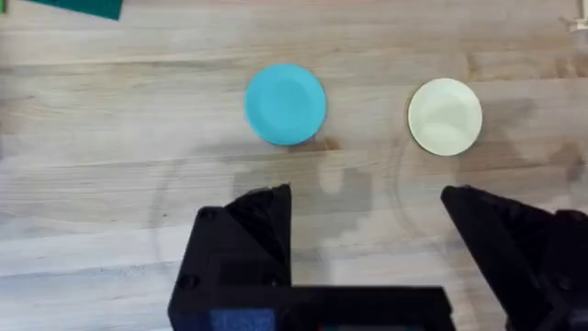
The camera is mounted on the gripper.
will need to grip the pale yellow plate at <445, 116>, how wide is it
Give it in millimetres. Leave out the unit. 117
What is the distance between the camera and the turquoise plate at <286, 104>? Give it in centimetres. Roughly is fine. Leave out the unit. 47
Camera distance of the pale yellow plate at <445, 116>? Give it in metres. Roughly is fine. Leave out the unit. 0.50
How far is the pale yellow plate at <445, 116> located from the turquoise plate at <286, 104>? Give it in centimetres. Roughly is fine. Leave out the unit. 24
